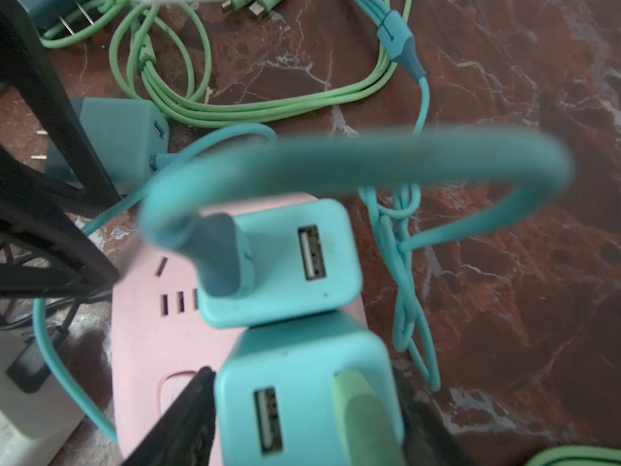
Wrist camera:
### To blur out the pink rounded power strip at 164,343 for privacy, which half of the image can stay sharp, right or left?
right

### Which should a helper touch first if told to work through the objects from right to left in this photo, the pink rounded power strip at 164,343 or the plug at 283,364?
the plug

